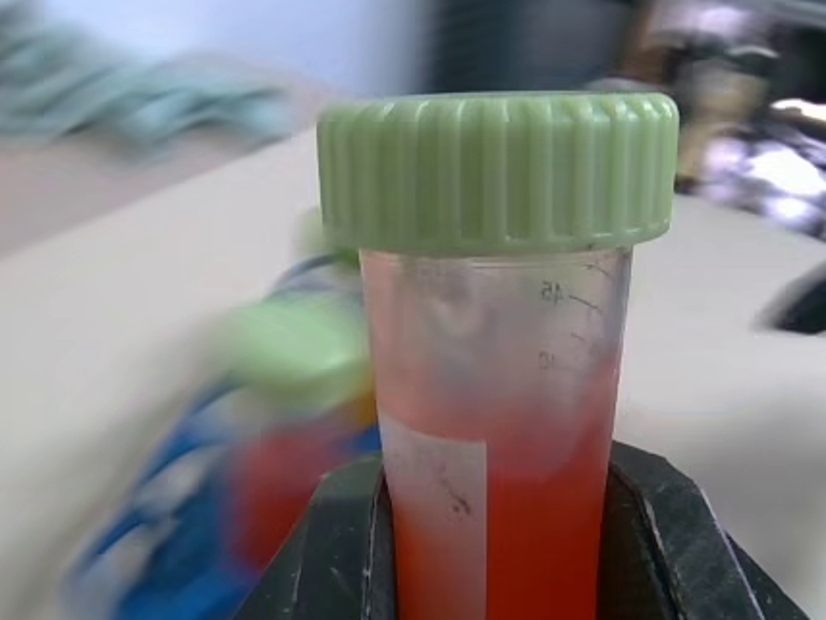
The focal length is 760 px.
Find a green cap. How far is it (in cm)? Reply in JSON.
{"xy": [468, 172], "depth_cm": 6.4}
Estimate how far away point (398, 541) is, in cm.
8.3
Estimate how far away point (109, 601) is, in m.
0.22
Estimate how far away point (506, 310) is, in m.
0.07
